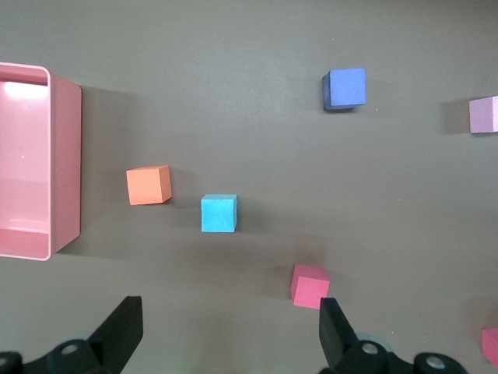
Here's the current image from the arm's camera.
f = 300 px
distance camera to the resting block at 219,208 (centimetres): 53.5
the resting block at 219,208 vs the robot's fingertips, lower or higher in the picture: higher
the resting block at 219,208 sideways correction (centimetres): 4.8 to the left
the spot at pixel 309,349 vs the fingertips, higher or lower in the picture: lower
